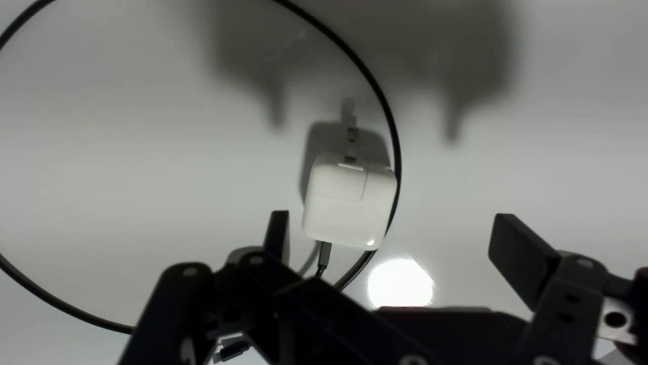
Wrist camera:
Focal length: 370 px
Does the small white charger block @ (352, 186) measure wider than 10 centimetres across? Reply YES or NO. NO.
